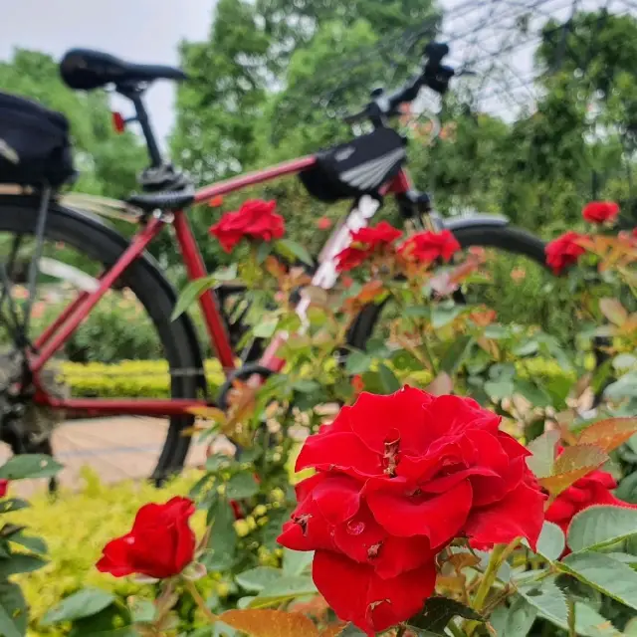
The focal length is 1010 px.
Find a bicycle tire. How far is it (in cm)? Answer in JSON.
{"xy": [465, 240], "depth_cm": 208.6}
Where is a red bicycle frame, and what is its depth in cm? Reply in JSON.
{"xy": [206, 300], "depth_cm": 188.5}
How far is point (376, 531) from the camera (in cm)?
93.9
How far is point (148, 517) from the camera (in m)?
1.108
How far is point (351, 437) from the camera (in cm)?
96.6
